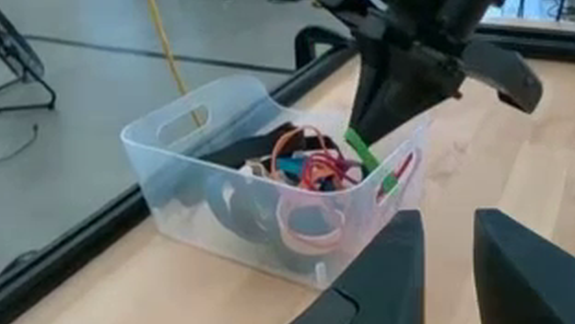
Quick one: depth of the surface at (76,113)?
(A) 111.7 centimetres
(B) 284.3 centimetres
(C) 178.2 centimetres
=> B
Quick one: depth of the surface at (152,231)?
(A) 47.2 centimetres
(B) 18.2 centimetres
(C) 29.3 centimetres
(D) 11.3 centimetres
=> A
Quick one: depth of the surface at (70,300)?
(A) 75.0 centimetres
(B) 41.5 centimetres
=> B
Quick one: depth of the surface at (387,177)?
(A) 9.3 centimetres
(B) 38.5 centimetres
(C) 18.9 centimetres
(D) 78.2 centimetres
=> B
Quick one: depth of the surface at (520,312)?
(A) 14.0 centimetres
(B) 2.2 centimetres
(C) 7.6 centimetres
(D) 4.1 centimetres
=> C
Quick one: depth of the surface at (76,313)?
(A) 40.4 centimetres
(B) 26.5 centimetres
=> A
